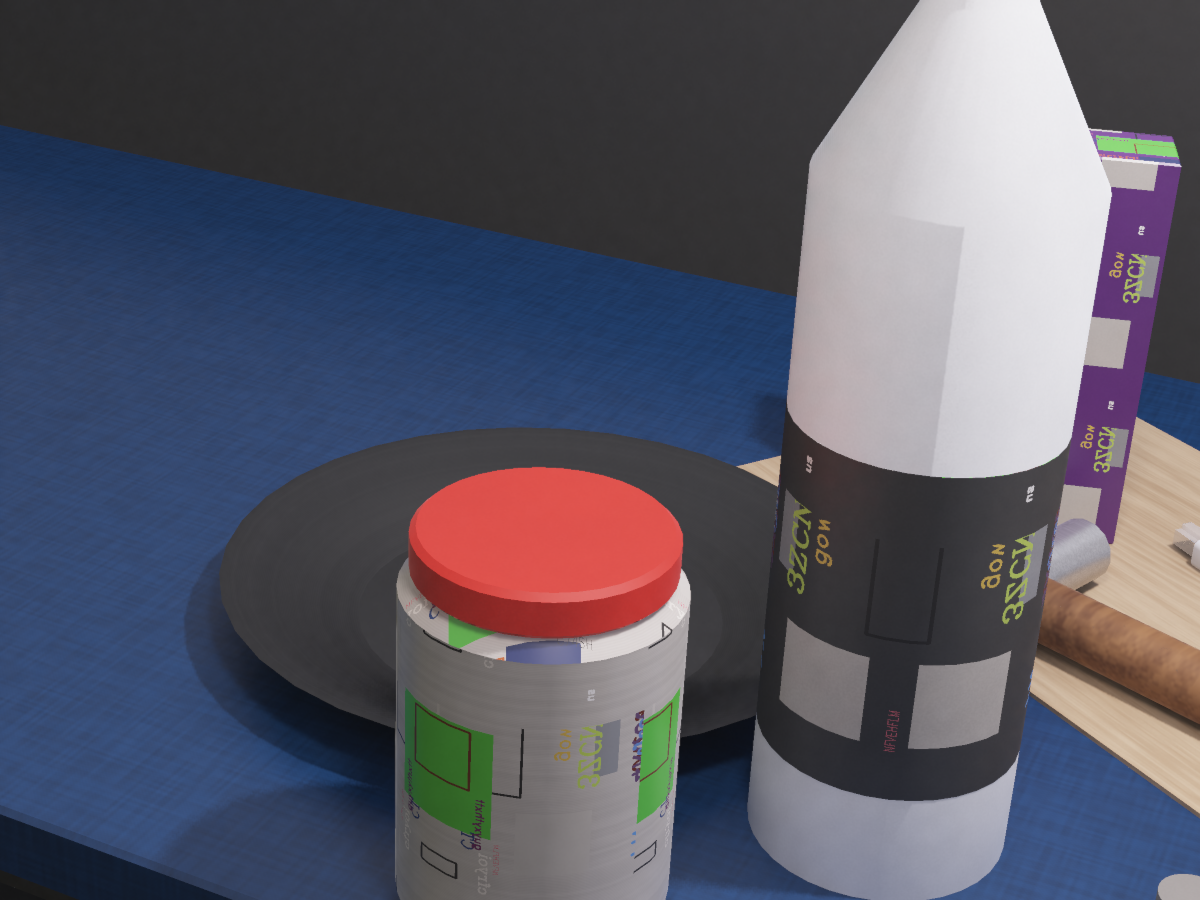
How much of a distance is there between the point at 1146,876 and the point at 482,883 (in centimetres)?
23.0

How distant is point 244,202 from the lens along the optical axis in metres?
1.232

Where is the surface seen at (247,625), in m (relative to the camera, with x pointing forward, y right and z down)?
(0.762, -0.130, 0.065)

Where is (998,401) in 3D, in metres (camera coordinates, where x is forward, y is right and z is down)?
(0.594, 0.114, -0.014)

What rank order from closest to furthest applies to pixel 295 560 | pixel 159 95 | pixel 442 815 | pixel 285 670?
pixel 442 815, pixel 285 670, pixel 295 560, pixel 159 95

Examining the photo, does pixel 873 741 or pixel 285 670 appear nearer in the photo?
pixel 873 741

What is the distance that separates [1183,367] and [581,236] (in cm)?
38.3

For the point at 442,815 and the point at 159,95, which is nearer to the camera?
the point at 442,815

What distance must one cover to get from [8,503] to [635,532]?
0.381 m

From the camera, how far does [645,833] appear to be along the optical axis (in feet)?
2.050

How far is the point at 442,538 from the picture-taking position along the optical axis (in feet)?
1.969

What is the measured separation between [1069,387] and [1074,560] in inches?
9.52

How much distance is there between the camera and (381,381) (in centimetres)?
101.4

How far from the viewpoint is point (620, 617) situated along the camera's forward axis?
0.584m

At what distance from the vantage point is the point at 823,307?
605 mm

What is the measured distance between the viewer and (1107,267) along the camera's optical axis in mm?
841

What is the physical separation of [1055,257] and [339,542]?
1.203 feet

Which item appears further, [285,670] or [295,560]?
[295,560]

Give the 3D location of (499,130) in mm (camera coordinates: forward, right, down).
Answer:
(1319, -64, -204)

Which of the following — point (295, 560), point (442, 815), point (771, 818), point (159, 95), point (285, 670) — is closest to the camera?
point (442, 815)

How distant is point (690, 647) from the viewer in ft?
2.621

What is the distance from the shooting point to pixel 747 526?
86.6cm

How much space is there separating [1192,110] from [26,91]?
2.669 feet
